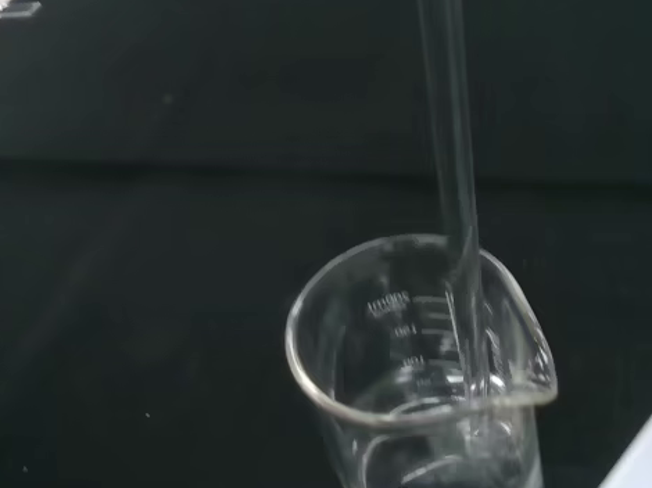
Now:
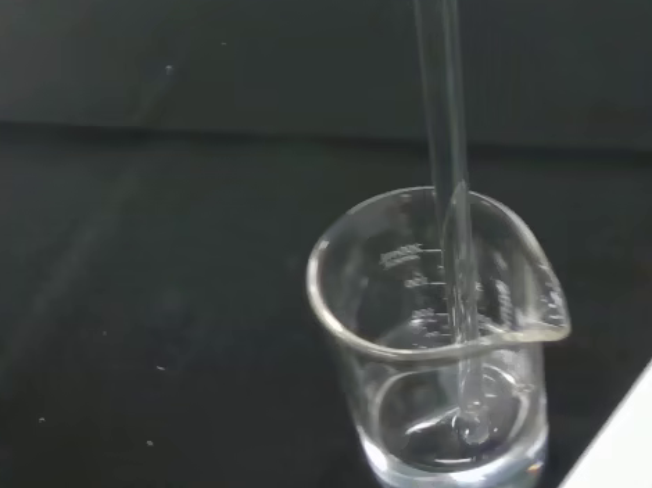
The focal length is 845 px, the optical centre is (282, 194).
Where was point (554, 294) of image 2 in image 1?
[542, 350]
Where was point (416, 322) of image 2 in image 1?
[406, 370]
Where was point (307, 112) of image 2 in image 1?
[304, 145]
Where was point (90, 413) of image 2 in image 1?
[75, 462]
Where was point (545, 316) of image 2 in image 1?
[533, 376]
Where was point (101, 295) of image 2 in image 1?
[91, 337]
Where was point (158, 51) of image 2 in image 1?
[157, 83]
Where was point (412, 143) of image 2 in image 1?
[411, 177]
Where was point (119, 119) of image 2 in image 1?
[116, 153]
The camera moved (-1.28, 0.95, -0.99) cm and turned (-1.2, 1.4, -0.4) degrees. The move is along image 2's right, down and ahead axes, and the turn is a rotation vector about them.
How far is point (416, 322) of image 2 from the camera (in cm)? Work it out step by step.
Match in image 1: (406, 370)
Lens distortion: small
Corrected for the turn = (406, 370) rotated by (1.2, -1.4, 0.4) degrees = (383, 352)
Parallax in x = 383 − 416 = -33 px
Pixels from centre = 383 − 282 = 101 px
Depth = (focal length × move right − pixels from centre × move ahead) / parallax = (845 × (-1.28) − 101 × (-0.99)) / (-33) = (-1081.6 − (-99.99)) / (-33) = -981.61 / (-33) = 29.7 cm
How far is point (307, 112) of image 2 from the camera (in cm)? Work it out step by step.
Match in image 1: (304, 145)
Lens distortion: small
Corrected for the turn = (304, 145) rotated by (1.2, -1.4, 0.4) degrees = (284, 127)
Parallax in x = 284 − 307 = -23 px
Pixels from centre = 284 − 282 = 2 px
Depth = (focal length × move right − pixels from centre × move ahead) / parallax = (845 × (-1.28) − 2 × (-0.99)) / (-23) = (-1081.6 − (-1.98)) / (-23) = -1079.62 / (-23) = 46.9 cm
